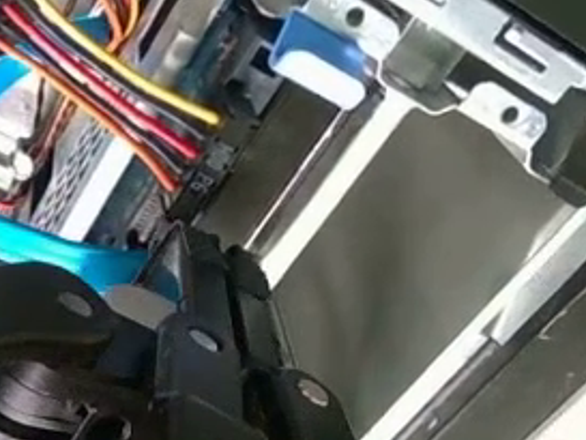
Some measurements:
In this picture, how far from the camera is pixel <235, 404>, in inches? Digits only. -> 4.2
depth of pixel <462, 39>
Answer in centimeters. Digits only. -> 14.8
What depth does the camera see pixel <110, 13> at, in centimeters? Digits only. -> 20.3
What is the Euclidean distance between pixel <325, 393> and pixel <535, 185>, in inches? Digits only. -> 3.7
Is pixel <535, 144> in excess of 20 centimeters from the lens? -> No
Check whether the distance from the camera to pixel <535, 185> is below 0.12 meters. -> No
